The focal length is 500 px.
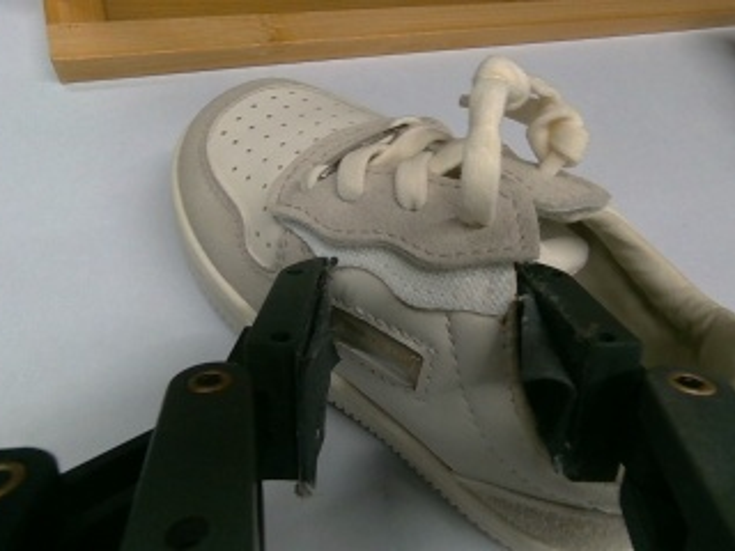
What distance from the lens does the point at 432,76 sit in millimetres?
219

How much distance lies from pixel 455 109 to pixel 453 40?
4.2 cm

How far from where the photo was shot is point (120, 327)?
5.45 inches

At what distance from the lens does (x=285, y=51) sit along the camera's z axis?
203mm

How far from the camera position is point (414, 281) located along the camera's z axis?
0.09 m

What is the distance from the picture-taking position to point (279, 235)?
11.1cm

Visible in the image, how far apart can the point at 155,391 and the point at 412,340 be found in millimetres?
77

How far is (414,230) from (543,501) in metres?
0.06

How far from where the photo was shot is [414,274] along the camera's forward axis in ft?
0.31

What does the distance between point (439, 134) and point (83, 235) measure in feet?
0.36

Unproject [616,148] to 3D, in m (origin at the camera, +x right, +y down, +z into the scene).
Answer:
(0.111, -0.057, 0.218)

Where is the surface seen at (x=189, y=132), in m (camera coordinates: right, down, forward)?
(-0.050, -0.041, 0.142)

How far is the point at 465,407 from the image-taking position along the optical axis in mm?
92

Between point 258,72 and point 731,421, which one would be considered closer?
point 731,421

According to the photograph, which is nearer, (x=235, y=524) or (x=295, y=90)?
(x=235, y=524)

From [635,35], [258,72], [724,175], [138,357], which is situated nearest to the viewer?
[138,357]

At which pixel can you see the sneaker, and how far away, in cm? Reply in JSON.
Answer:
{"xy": [396, 219], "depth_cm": 9.7}

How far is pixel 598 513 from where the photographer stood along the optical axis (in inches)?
3.69
